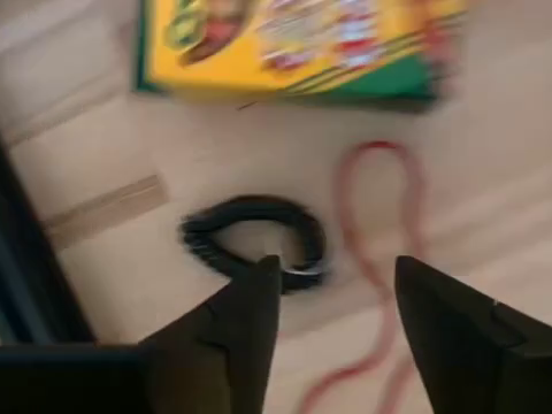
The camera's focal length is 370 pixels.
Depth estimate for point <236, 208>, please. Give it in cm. About 14 centimeters from the camera.
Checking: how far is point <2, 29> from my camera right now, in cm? Point <2, 29> sits about 15 centimeters away.
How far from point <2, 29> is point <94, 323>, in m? 0.12 meters or so.
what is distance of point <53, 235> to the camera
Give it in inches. The depth is 6 inches.
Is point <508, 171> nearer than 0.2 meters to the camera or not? yes
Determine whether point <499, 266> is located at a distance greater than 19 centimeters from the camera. no
